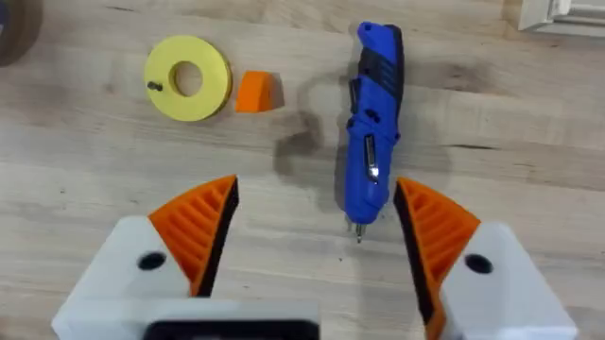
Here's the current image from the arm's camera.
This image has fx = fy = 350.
<question>how far away is the small dark screw from the camera in this shot</question>
<answer>362 mm</answer>
<question>how wide the blue screwdriver is?</question>
<answer>53 mm</answer>
<question>How long is the blue screwdriver please?</question>
<answer>201 mm</answer>
